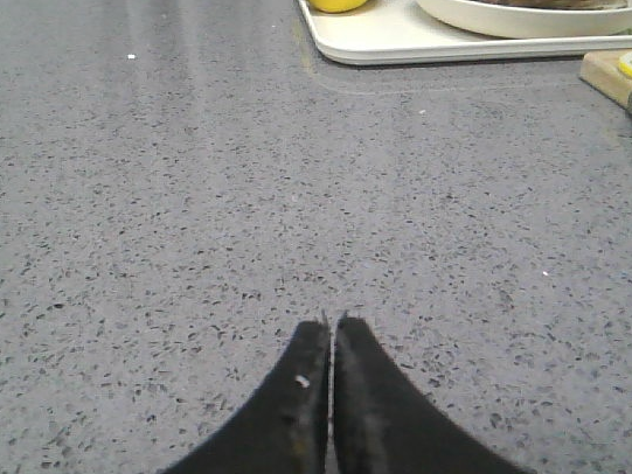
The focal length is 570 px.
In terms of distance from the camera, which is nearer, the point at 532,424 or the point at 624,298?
the point at 532,424

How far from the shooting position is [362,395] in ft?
0.281

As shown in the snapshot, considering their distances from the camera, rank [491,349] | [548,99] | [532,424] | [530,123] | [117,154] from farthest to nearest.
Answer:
1. [548,99]
2. [530,123]
3. [117,154]
4. [491,349]
5. [532,424]

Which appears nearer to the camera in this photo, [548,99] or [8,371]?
[8,371]

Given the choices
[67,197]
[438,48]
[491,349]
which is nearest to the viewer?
[491,349]

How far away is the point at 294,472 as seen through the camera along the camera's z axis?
6.6 cm

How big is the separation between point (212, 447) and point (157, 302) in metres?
0.135

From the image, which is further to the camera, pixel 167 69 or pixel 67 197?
pixel 167 69

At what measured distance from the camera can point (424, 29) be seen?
1.503 feet

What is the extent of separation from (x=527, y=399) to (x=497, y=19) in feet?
1.046

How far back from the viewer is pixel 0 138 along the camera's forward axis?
1.009 feet

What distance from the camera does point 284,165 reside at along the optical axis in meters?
0.281

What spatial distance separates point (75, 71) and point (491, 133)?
278mm

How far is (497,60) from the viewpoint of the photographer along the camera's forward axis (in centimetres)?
40.3

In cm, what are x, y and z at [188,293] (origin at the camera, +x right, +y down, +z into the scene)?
(-4.5, 2.0, 20.4)

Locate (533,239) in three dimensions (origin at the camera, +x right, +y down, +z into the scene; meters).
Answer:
(0.086, 0.001, 0.226)

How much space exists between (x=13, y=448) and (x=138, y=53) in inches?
13.30

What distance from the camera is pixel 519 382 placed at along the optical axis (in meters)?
0.169

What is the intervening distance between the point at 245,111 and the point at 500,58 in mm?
193

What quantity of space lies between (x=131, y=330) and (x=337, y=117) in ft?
0.606

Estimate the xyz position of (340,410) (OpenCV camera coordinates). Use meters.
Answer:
(0.004, 0.031, 0.103)

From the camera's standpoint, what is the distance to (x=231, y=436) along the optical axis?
0.244 feet

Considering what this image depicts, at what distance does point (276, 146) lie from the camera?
29.7 cm
